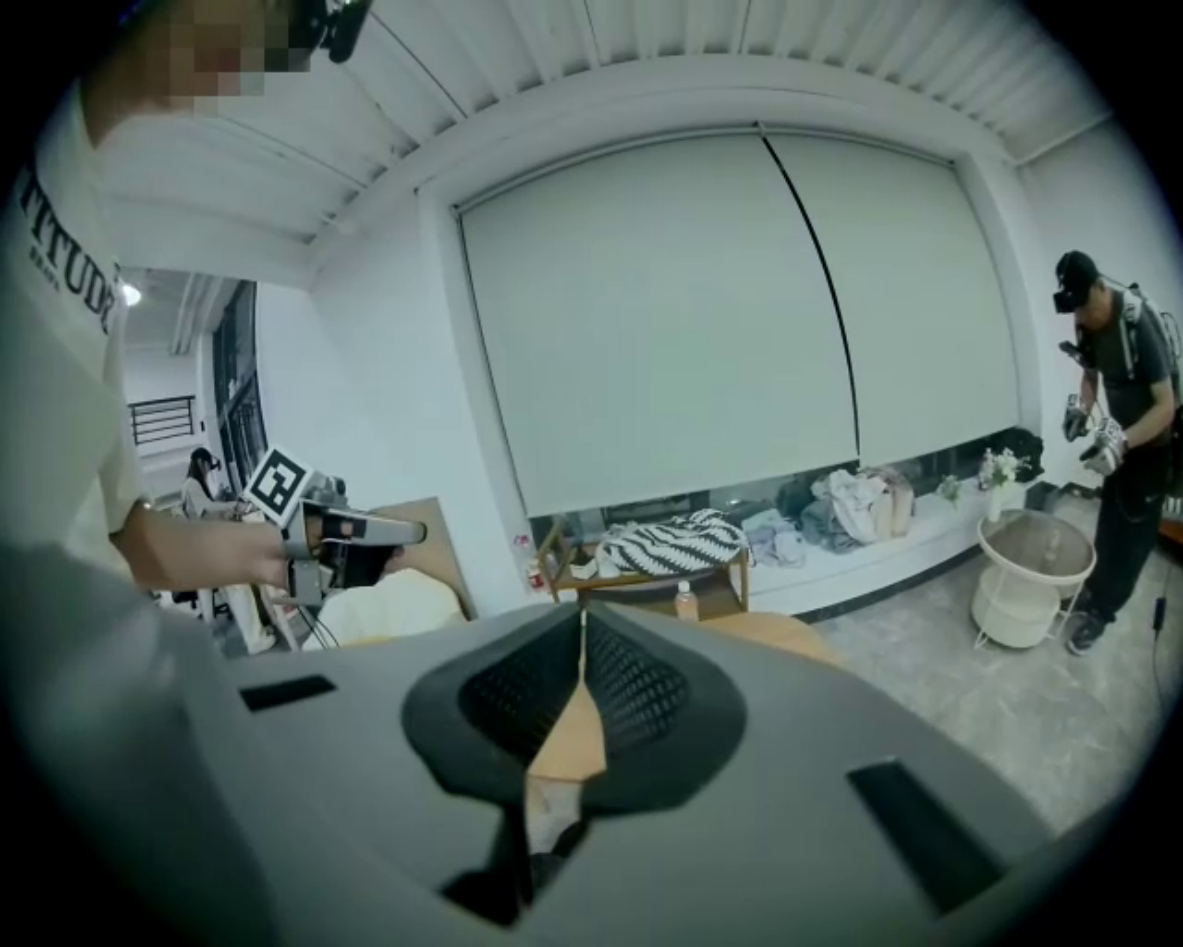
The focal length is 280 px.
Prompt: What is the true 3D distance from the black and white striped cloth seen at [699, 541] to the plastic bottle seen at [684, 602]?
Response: 192 mm

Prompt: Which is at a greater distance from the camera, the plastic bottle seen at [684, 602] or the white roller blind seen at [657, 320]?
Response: the white roller blind

